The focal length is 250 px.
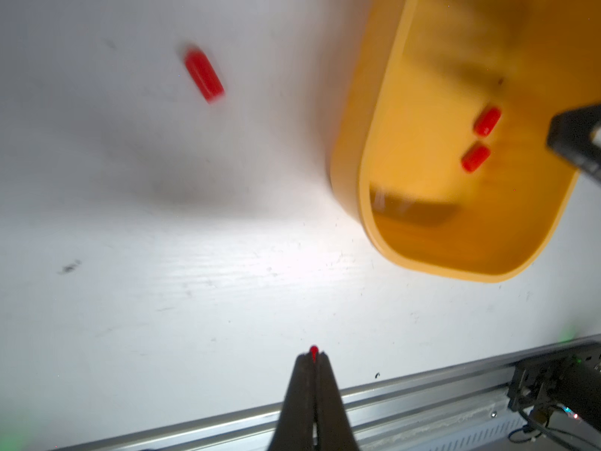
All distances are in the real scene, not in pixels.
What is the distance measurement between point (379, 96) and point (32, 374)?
0.237m

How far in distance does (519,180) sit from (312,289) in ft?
0.579

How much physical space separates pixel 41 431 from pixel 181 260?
0.131 meters

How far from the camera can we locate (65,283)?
0.150 meters

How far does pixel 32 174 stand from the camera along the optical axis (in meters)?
0.133

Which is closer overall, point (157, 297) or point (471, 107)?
point (157, 297)

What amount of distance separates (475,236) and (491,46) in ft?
0.452

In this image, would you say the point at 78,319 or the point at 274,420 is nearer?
the point at 78,319

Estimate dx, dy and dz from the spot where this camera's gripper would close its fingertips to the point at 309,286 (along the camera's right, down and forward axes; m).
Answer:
(0.002, -0.005, 0.100)

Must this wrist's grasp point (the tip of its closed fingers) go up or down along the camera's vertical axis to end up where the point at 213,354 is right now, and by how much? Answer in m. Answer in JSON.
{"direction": "down", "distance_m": 0.038}

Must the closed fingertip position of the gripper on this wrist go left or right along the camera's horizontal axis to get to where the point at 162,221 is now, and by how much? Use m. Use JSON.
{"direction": "left", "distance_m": 0.087}

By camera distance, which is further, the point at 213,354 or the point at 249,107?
the point at 213,354

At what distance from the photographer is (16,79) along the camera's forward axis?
12.3 centimetres

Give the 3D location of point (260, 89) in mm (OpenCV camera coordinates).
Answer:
(-24, -76, 151)

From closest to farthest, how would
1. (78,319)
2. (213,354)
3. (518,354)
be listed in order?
(78,319)
(213,354)
(518,354)

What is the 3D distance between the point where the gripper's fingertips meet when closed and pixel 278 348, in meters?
0.116

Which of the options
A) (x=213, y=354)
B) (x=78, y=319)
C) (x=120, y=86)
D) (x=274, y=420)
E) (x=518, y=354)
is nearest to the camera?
(x=120, y=86)

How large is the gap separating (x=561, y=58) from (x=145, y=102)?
27.6cm

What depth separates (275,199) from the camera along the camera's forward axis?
0.560ft

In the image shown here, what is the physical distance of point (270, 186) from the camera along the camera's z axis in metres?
0.167

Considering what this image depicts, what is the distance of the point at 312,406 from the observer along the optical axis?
7.1 cm

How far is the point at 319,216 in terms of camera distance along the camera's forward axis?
182 mm

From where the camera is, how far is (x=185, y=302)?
0.172 metres

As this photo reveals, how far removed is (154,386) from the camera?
0.181m

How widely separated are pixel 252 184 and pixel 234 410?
0.554 ft

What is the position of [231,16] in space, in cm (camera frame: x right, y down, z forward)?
(-3.7, -10.7, 13.8)

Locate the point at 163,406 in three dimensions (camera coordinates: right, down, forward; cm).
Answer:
(-9.7, 12.0, 18.7)
